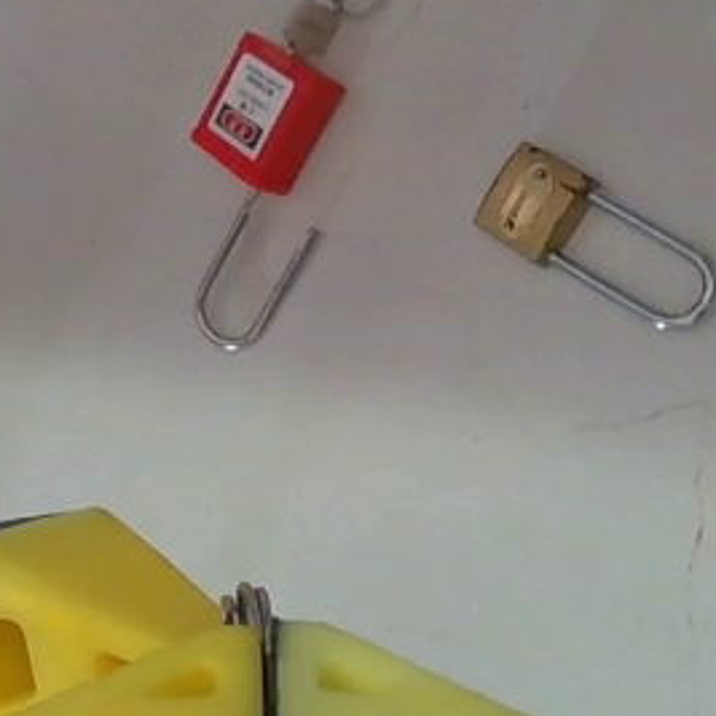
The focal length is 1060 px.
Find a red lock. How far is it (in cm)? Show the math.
Position in the image: (272, 108)
Edge pixels: (233, 170), (299, 56)
Span in pixels = sqrt((299 - 233)**2 + (170 - 56)**2) = 132 px
Physical span ~ 4.5 cm
Distance = focal length * physical span / span in pixels = 1060 * 4.5 / 132 = 36.1 cm
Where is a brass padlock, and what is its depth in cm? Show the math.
Position in the image: (540, 197)
Edge pixels: (497, 176), (702, 313)
Span in pixels = sqrt((702 - 497)**2 + (313 - 176)**2) = 247 px
Physical span ~ 7.1 cm
Distance = focal length * physical span / span in pixels = 1060 * 7.1 / 247 = 30.5 cm
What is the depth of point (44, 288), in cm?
45.8
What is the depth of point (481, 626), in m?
0.32
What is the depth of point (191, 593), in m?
0.14
